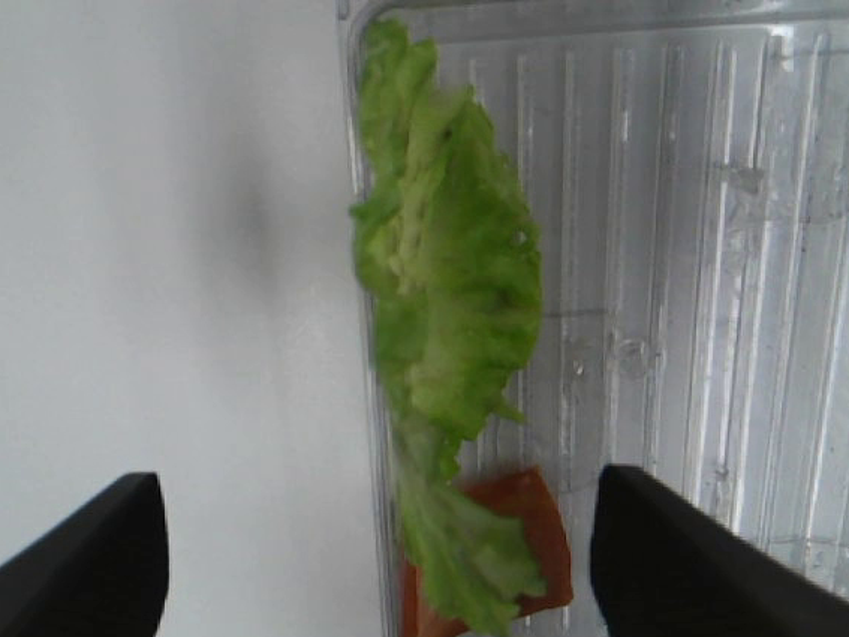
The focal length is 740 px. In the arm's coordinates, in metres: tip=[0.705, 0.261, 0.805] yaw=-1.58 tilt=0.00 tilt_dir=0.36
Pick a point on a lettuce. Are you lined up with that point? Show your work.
Lettuce: at (448, 300)
Going straight down, the gripper lands at: (373, 346)
Error right in the picture ≈ 0.017 m
Error up in the picture ≈ 0.016 m
Picture right, in the arm's axes = (cos(yaw), sin(yaw)) = (cos(-1.58), sin(-1.58)) = (-0.009, -1.000)
Picture up, in the arm's axes = (-sin(yaw), cos(yaw)) = (1.000, -0.009)
Move = error right × picture right + error up × picture up = 0.017 × (-0.009, -1.000) + 0.016 × (1.000, -0.009) = (0.016, -0.017) m
New position = tip + move = (0.705, 0.261) + (0.016, -0.017) = (0.721, 0.244) m
Length of the move = √(0.016² + (-0.017)²) = 0.023 m
Lined up (within 0.02 m)? 0.023 ≥ 0.02, so no
